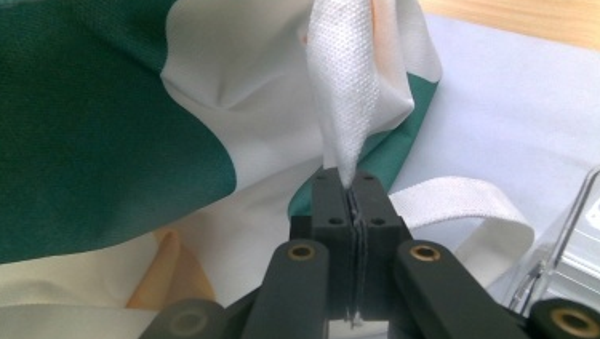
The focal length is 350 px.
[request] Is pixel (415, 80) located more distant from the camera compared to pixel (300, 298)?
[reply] Yes
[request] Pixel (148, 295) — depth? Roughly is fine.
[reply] Roughly 6 inches
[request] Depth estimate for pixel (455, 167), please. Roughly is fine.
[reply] Roughly 8 inches
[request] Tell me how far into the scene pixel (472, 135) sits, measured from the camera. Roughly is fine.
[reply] Roughly 8 inches
